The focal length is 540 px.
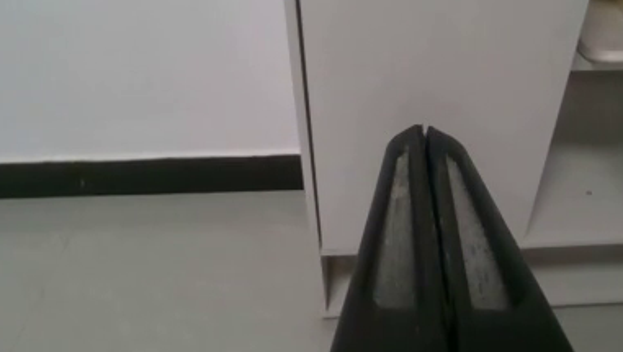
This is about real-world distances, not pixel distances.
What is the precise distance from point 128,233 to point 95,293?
0.336 ft

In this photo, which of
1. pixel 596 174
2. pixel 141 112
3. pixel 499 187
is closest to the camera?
pixel 499 187

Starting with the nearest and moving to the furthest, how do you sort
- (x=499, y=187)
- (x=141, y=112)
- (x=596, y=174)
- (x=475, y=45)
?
(x=475, y=45), (x=499, y=187), (x=596, y=174), (x=141, y=112)

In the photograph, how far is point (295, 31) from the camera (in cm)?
41.1

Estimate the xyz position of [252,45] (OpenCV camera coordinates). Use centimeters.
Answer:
(-7.6, -17.3, 71.9)

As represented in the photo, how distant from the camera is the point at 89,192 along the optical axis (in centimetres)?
88.0

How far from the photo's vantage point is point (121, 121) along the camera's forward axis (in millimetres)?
809

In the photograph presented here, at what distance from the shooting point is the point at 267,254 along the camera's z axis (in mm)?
781

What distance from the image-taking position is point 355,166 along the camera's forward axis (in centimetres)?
50.4

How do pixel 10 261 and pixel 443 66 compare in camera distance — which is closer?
pixel 443 66

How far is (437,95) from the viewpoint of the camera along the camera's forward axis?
454 millimetres

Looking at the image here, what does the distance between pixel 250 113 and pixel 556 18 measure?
0.48 meters

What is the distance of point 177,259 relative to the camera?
0.79 meters

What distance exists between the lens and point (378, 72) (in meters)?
0.44

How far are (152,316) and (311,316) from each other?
8.11 inches

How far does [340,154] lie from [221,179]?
0.40m

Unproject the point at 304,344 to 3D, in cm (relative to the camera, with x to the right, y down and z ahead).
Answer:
(-0.7, 21.0, 67.8)

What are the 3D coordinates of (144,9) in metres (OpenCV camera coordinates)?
(-0.206, -0.209, 0.696)

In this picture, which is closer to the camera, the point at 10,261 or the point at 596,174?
the point at 596,174

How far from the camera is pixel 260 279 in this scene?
2.469 ft

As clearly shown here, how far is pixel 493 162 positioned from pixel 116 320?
52.1 cm

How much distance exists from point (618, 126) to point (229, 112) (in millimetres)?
563

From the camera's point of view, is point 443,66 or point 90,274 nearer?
point 443,66
